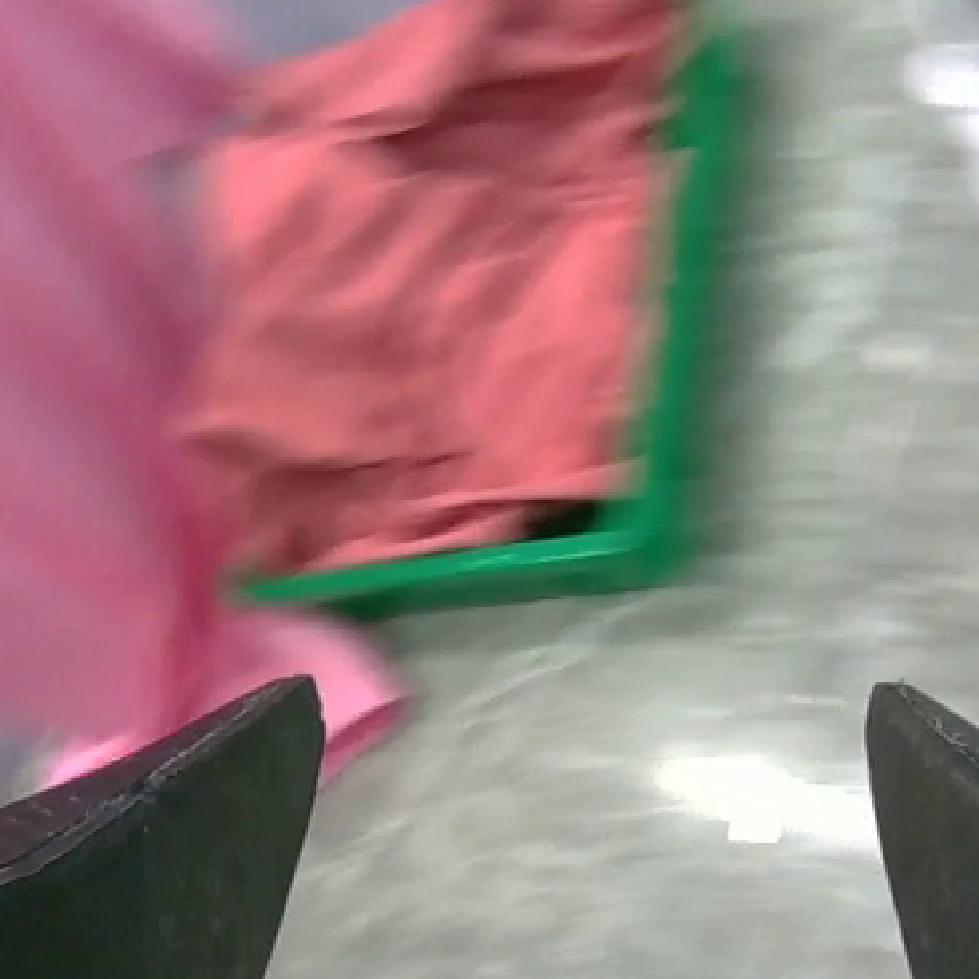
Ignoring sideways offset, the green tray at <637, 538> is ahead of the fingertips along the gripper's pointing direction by 0.197 m.
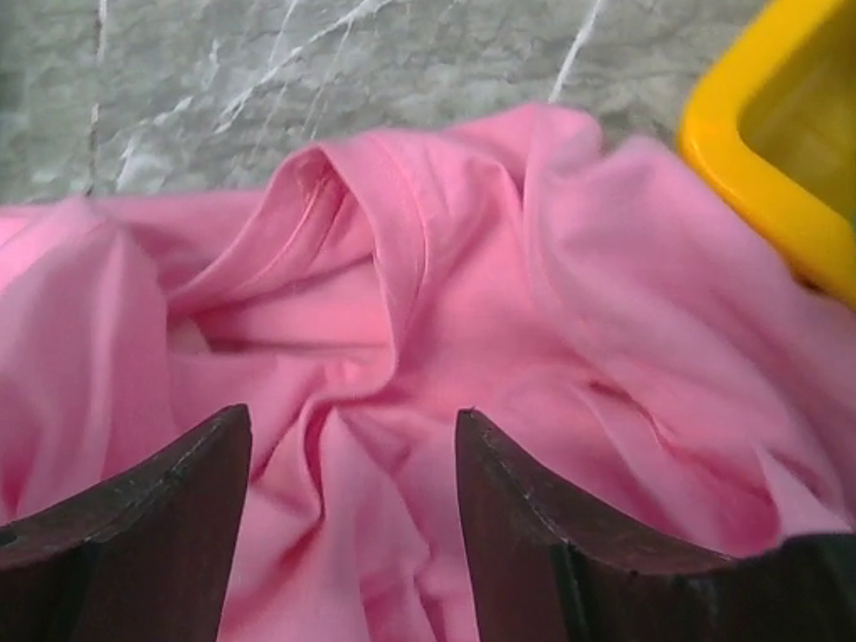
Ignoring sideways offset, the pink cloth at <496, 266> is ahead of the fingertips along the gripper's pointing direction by 0.063 m.
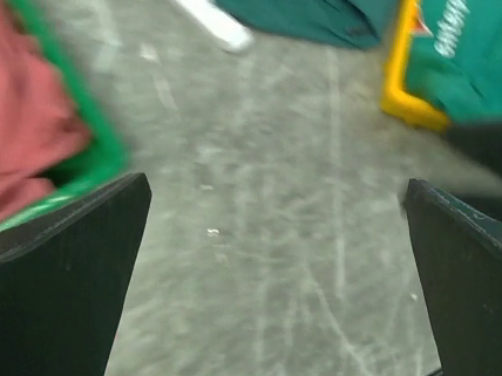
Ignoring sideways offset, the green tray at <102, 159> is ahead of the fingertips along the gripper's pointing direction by 0.168 m.
